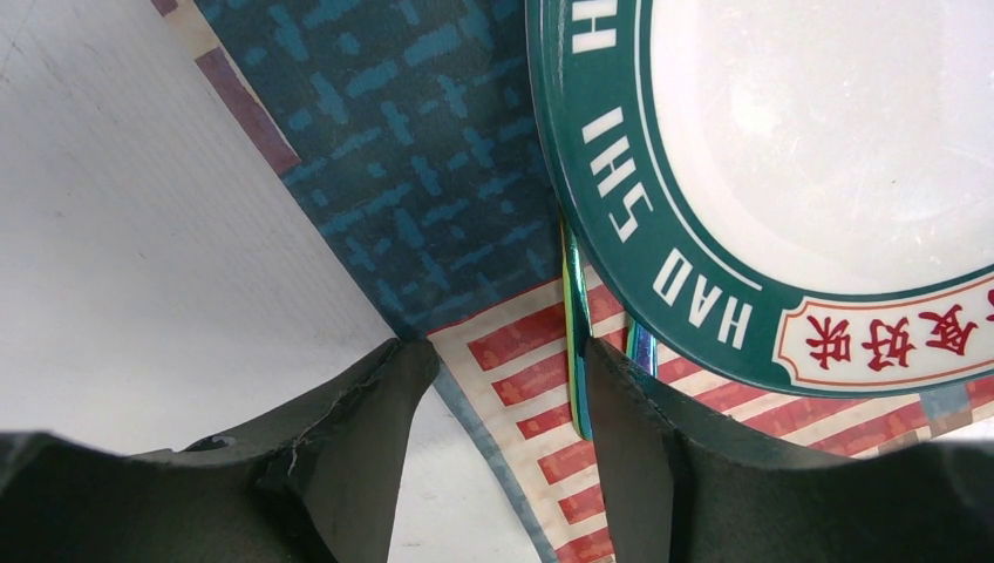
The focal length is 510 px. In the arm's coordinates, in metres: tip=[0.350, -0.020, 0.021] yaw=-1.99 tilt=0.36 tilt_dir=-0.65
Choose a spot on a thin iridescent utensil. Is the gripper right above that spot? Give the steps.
Thin iridescent utensil: at (574, 284)
Spot straight below the gripper: (497, 343)
Offset right in the image ≈ 0.022 m
Offset up in the image ≈ 0.020 m
Image right, in the arm's axes = (cos(yaw), sin(yaw)) = (cos(-1.99), sin(-1.99)) = (-0.407, -0.913)
Image up, in the arm's axes = (-sin(yaw), cos(yaw)) = (0.913, -0.407)
Move = offset right · image right + offset up · image up = 0.022 · (-0.407, -0.913) + 0.020 · (0.913, -0.407) = (0.009, -0.028) m
Target = tip + move = (0.350, -0.020) + (0.009, -0.028) = (0.359, -0.048) m
Length of the move = √(0.009² + (-0.028)²) = 0.029 m
Lined up (within 0.02 m)? 0.029 ≥ 0.02, so no
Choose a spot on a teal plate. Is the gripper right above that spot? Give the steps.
Teal plate: at (757, 169)
Spot straight below the gripper: (497, 343)
Offset right in the image ≈ 0.064 m
Offset up in the image ≈ 0.053 m
Image right, in the arm's axes = (cos(yaw), sin(yaw)) = (cos(-1.99), sin(-1.99)) = (-0.407, -0.913)
Image up, in the arm's axes = (-sin(yaw), cos(yaw)) = (0.913, -0.407)
Move = offset right · image right + offset up · image up = 0.064 · (-0.407, -0.913) + 0.053 · (0.913, -0.407) = (0.022, -0.080) m
Target = tip + move = (0.350, -0.020) + (0.022, -0.080) = (0.372, -0.100) m
Length of the move = √(0.022² + (-0.080)²) = 0.083 m
Lined up (within 0.02 m)? 0.083 ≥ 0.02, so no
